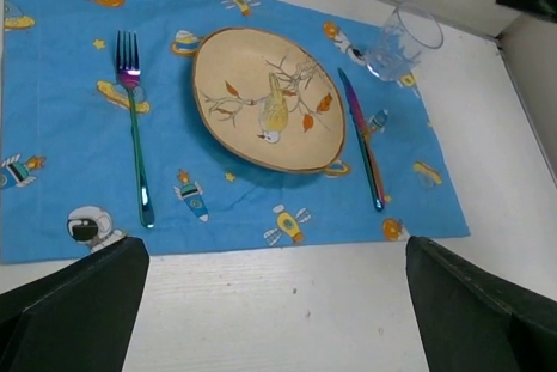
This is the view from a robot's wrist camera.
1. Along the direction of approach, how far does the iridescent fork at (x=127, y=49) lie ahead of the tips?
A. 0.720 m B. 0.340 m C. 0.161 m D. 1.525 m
B. 0.340 m
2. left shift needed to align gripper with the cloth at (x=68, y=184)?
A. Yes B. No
A. Yes
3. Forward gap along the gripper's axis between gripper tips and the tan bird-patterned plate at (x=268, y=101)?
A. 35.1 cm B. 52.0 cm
A. 35.1 cm
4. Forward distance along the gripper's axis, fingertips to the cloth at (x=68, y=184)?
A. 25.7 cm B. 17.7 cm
B. 17.7 cm
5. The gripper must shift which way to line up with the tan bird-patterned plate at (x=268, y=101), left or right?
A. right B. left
B. left
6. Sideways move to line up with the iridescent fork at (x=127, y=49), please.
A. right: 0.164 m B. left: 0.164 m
B. left: 0.164 m
